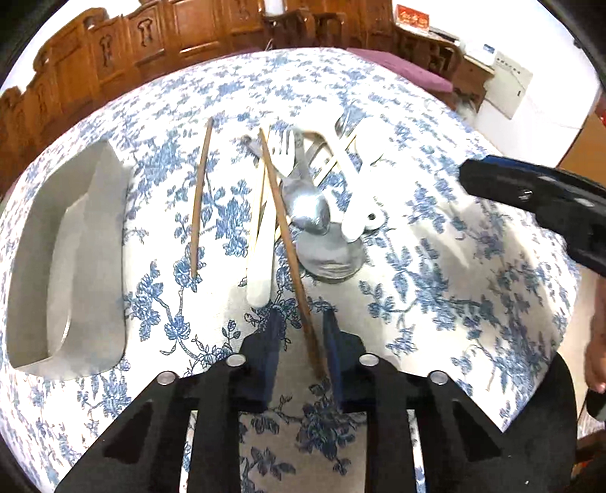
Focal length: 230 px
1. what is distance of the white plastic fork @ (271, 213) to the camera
0.157 metres.
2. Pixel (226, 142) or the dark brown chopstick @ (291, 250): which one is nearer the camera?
The dark brown chopstick @ (291, 250).
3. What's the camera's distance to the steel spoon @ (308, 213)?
0.164 metres.
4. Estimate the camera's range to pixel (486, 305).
0.135 metres.
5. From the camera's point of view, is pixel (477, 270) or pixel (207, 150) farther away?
Pixel (207, 150).
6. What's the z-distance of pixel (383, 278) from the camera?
0.145 metres.
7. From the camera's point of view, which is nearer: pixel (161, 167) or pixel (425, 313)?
Pixel (425, 313).
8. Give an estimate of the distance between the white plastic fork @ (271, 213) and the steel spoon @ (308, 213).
0.027 metres.
